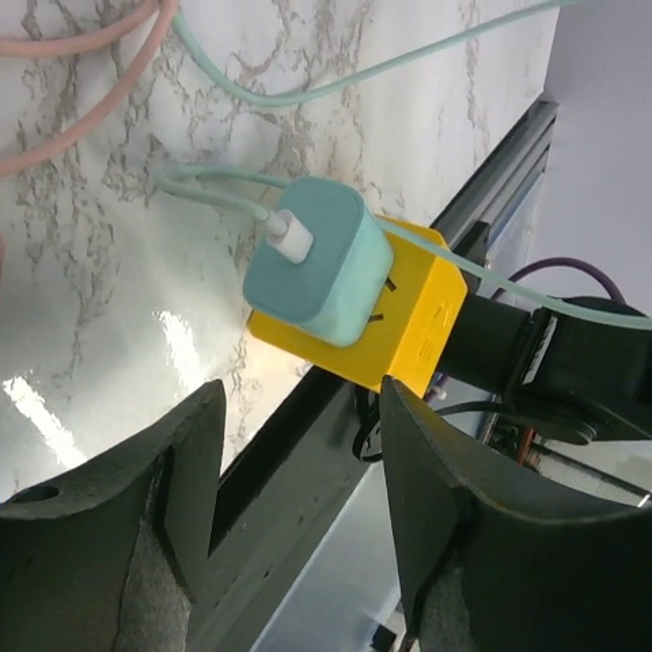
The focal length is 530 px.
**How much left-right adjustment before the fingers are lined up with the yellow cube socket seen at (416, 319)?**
Should be 4.0 cm to the right.

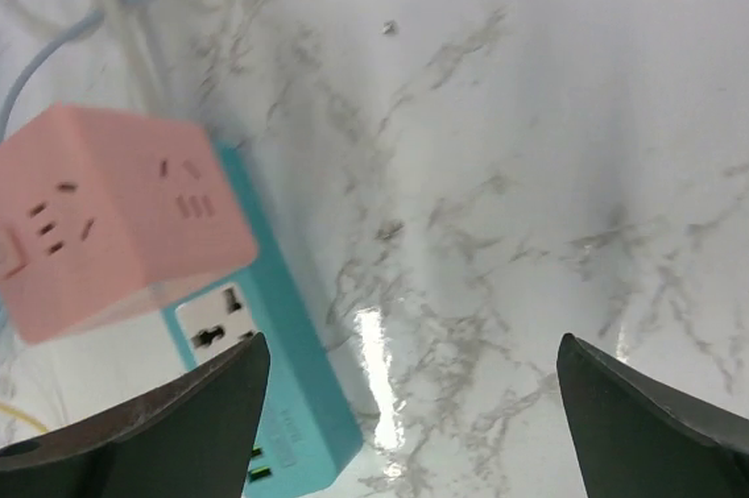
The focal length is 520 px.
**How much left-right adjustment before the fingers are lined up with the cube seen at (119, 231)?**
Should be 8.5 cm to the left.

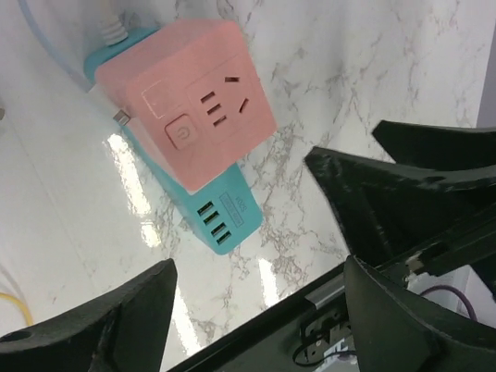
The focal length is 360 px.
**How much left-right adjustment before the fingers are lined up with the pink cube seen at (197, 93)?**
Should be 2.7 cm to the left.

